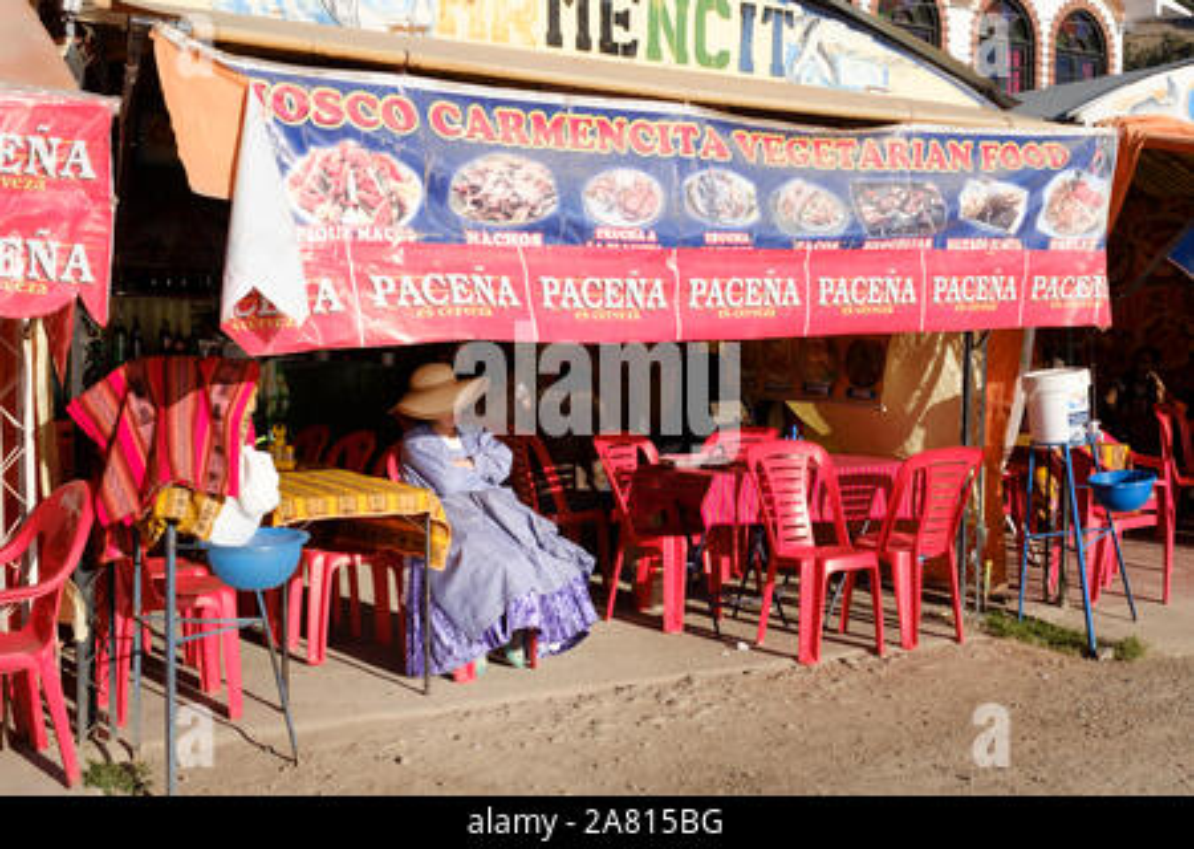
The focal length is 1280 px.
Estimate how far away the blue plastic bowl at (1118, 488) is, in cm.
722.7
